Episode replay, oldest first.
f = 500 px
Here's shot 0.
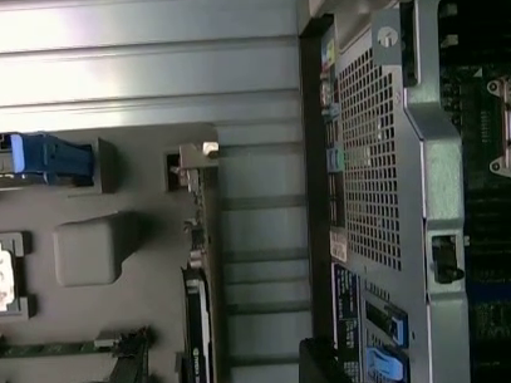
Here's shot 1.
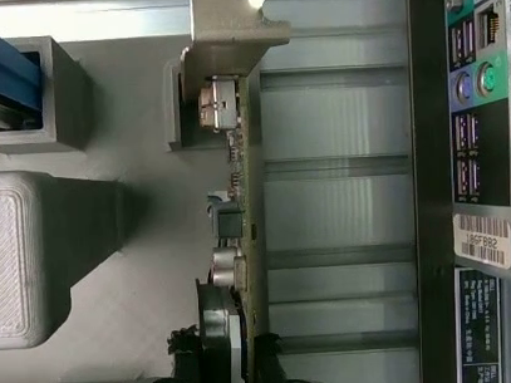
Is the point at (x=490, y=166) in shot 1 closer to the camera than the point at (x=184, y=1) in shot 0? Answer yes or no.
Yes.
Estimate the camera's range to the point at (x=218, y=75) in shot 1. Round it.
About 14 cm.
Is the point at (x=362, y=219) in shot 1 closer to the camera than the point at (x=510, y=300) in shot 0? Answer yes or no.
Yes.
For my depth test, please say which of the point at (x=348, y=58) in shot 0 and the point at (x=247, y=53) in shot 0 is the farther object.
The point at (x=247, y=53) in shot 0.
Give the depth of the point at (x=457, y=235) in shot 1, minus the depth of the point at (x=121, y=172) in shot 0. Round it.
-15 cm.
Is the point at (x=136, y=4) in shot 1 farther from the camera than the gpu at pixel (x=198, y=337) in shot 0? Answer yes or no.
No.
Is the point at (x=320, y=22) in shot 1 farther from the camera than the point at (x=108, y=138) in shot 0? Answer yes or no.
No.
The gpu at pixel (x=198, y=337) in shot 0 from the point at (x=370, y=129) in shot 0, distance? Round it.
About 15 cm.
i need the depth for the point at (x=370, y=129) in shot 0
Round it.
About 27 cm.
